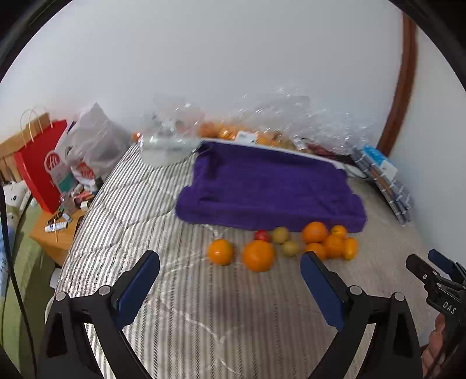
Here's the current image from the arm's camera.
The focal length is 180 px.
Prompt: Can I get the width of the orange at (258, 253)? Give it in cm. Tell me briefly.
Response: That'd be about 4.0 cm.

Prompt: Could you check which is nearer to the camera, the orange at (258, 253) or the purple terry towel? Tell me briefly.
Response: The orange is closer to the camera.

